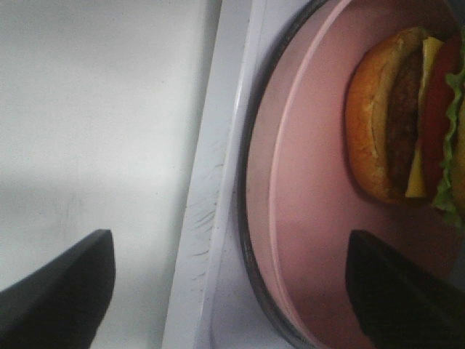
What forward advance puts the fingertips level with the round pale pink plate seen at (x=304, y=218)? Roughly is fine. -> 0.07 m.
does the gripper's pointing line pass within 0.032 m of the round pale pink plate seen at (x=304, y=218) -> No.
